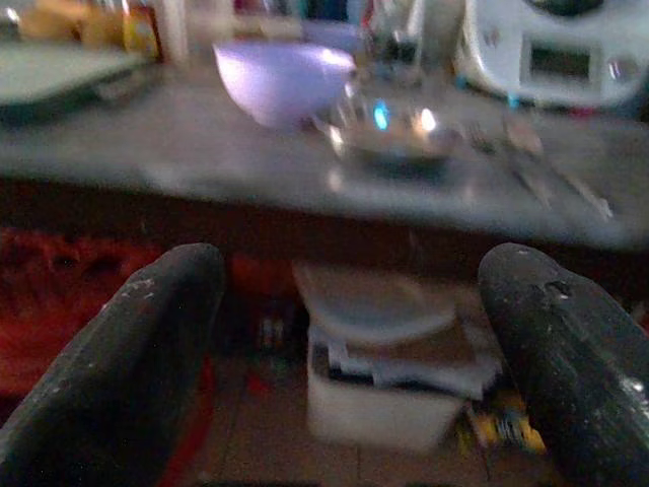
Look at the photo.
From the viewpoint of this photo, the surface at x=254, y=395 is 962 millimetres away.
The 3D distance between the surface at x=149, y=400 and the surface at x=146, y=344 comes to 9 millimetres.
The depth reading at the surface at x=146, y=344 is 65 millimetres.
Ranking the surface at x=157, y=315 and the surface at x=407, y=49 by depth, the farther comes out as the surface at x=407, y=49.
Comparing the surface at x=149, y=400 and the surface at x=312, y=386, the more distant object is the surface at x=312, y=386.
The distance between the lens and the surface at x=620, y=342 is 62 millimetres.
